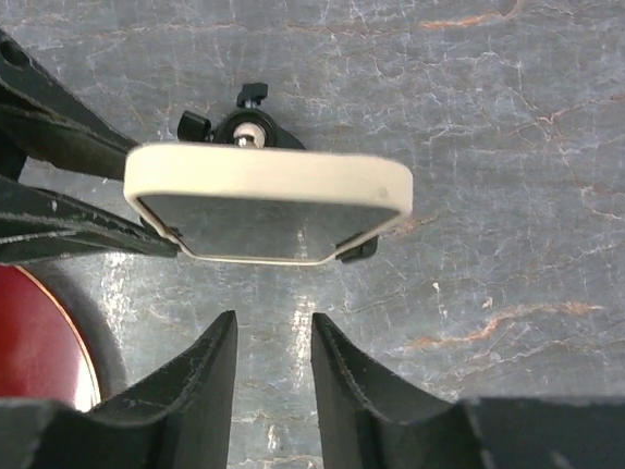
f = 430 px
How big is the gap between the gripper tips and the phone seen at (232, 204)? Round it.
approx. 6 cm
